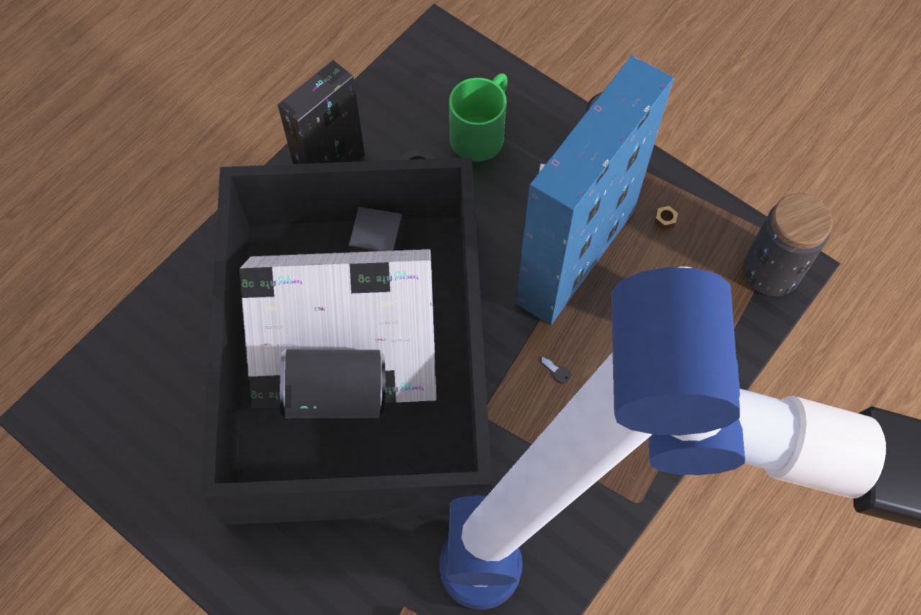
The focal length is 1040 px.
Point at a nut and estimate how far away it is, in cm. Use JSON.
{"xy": [668, 212], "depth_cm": 134.6}
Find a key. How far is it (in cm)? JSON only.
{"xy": [557, 371], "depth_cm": 125.6}
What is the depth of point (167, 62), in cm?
249.9
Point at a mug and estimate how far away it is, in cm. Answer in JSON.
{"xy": [478, 108], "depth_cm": 139.7}
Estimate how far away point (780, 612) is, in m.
1.958
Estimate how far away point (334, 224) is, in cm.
134.3
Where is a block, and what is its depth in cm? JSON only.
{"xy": [376, 231], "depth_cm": 127.5}
